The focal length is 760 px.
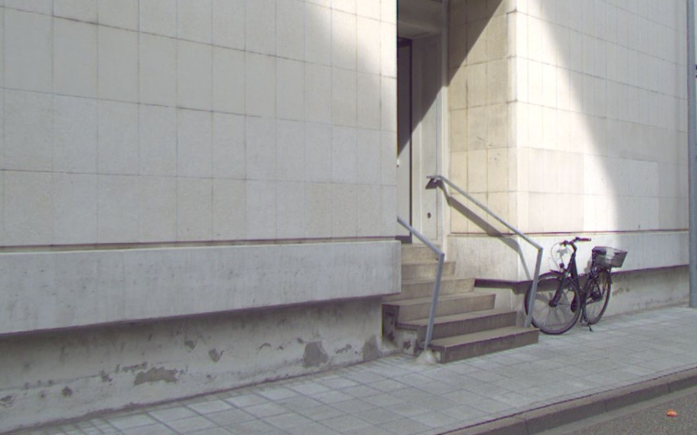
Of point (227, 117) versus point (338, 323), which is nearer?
point (227, 117)

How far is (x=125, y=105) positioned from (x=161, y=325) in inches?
62.8

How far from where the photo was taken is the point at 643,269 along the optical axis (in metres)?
10.9

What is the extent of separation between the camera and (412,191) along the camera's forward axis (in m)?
9.84

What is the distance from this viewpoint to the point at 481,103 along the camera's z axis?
357 inches

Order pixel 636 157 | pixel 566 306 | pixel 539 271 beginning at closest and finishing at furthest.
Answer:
pixel 539 271 → pixel 566 306 → pixel 636 157

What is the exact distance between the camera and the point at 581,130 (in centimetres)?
955

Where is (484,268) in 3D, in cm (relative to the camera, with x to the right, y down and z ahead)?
(164, 59, 901)

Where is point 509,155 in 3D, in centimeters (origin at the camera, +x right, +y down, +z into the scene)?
(189, -70, 879)

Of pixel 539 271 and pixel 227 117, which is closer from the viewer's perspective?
pixel 227 117

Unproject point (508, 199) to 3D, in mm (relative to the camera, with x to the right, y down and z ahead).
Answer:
(1890, -204, 8813)

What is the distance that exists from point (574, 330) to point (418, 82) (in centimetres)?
355

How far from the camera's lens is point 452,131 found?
9421mm

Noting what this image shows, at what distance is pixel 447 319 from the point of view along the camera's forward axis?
7.59 m

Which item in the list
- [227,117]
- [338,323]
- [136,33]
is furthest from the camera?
[338,323]

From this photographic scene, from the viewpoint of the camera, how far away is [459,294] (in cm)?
818

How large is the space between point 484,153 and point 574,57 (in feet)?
5.70

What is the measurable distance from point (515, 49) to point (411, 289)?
9.70ft

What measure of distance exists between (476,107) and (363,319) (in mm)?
3253

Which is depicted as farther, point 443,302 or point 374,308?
point 443,302

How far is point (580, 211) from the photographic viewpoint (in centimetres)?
952

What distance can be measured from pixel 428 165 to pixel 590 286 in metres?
2.50

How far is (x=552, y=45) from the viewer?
9.12 m
